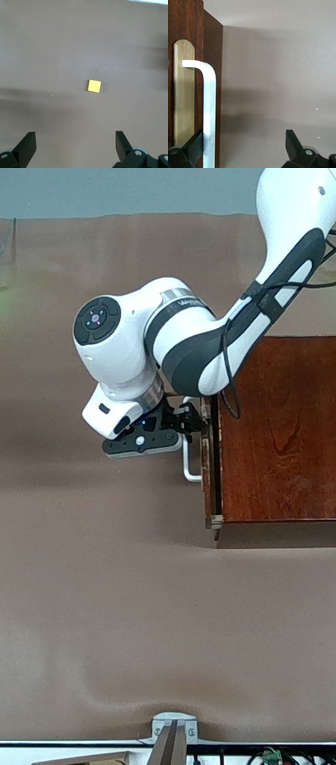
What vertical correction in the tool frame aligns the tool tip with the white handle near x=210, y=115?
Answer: Around 35 mm up, I think.
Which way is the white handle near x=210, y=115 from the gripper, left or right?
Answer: The answer is left.
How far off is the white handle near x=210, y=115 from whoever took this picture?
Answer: It's about 134 mm away.
